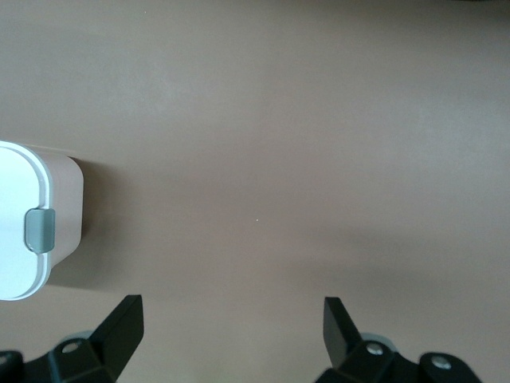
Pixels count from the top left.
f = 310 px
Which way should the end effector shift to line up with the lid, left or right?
Left.
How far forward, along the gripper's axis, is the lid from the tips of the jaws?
11.1 inches.
